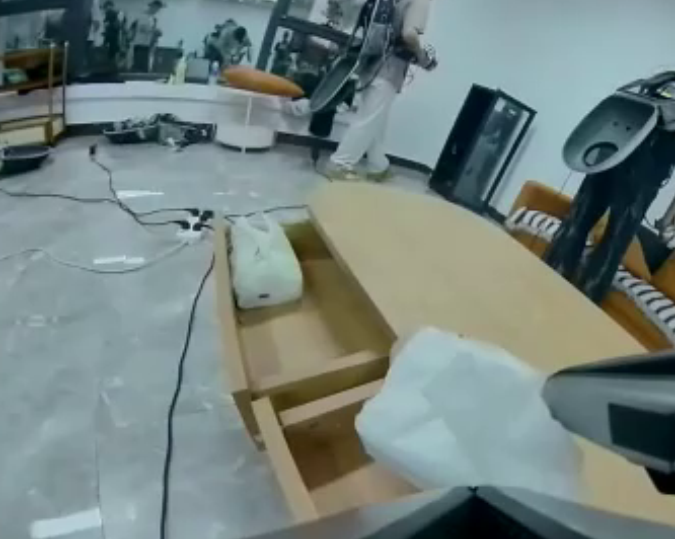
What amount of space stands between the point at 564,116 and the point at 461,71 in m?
1.288

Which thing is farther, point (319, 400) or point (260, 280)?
point (260, 280)

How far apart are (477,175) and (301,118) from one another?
161.3 centimetres

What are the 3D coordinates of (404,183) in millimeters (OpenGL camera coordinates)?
(545, 768, -2703)

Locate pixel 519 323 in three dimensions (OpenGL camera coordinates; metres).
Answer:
(0.235, -0.066, -0.350)

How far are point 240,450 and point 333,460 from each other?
0.430 meters

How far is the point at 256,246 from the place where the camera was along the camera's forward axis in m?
0.463

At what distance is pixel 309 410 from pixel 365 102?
2170 mm

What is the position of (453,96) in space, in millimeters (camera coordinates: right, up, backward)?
(1034, 1841, -2937)

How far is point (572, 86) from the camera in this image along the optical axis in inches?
72.10

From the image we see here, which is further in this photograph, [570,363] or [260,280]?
[260,280]

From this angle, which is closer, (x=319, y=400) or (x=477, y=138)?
(x=319, y=400)

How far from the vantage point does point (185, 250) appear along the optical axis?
3.944 ft

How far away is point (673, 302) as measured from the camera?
0.960m

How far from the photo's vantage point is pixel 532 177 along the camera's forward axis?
2.192 metres

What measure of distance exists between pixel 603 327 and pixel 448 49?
3.249 m

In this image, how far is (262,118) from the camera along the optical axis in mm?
2467

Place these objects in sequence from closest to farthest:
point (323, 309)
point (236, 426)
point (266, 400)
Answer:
point (266, 400) → point (323, 309) → point (236, 426)

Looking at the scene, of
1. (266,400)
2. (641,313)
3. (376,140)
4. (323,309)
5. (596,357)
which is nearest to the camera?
(266,400)

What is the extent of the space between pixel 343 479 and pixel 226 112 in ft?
9.014

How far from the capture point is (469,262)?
18.88 inches

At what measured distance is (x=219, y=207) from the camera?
156.4 cm

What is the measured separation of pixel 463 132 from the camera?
2500 mm
